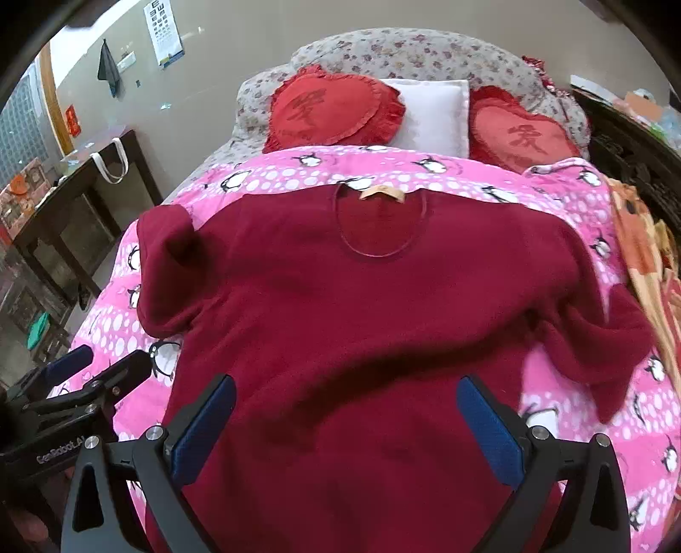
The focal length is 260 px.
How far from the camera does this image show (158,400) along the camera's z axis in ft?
0.710

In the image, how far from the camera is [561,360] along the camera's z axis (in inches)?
6.46

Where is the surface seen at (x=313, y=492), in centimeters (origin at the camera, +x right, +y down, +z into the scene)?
(-2.1, 14.1, 15.6)

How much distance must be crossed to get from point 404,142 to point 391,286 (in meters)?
0.536

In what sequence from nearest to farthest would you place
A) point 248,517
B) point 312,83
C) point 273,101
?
point 248,517
point 312,83
point 273,101

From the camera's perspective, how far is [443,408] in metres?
0.171

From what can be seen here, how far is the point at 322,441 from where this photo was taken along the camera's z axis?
17.9 cm

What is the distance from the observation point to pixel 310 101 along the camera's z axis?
0.559 meters

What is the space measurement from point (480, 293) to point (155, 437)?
0.715 feet

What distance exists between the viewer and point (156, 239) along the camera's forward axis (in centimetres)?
23.9

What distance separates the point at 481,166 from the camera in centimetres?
32.7

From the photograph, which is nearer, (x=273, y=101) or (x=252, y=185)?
(x=252, y=185)

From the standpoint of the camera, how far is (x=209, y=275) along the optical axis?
273 millimetres

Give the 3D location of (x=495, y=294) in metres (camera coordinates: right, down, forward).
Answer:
(0.120, -0.006, 0.180)

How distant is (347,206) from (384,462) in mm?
250

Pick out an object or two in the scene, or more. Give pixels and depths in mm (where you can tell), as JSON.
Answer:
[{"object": "dark wooden table", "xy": [76, 203]}, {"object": "dark red long-sleeved sweater", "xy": [361, 315], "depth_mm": 218}, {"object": "dark cabinet", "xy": [638, 153]}, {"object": "orange blanket", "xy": [647, 255]}, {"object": "pink penguin quilt", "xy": [468, 178], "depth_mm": 301}, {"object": "white pillow", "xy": [434, 110], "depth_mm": 545}]

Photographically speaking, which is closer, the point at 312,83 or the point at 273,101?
the point at 312,83

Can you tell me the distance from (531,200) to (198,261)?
1.382 ft
